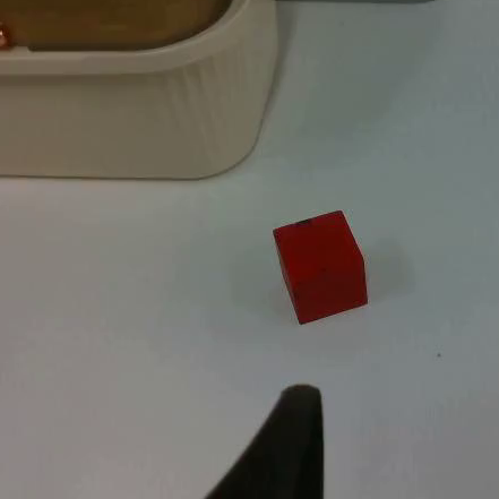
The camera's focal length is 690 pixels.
Prompt: Can you tell how far the block seen at (320, 265) is from the camera? (Unit: millimeters) Format: JSON
Response: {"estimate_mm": 416}

Prompt: Find the true width of the block seen at (320, 265). (Unit: millimeters) Format: JSON
Response: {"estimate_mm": 50}

